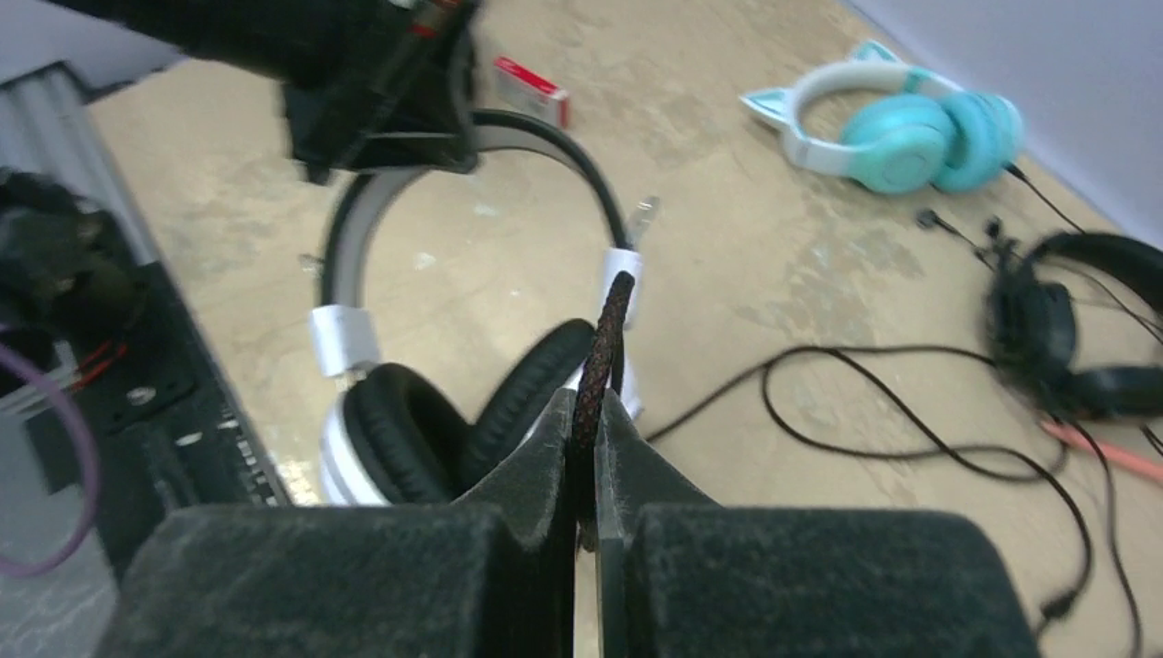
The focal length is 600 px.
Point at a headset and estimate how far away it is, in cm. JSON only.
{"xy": [938, 136], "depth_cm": 48.0}
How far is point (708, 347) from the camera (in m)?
0.483
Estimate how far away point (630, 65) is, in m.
0.597
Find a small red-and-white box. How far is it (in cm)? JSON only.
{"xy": [527, 89], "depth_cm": 54.2}
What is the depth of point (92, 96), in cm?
58.2
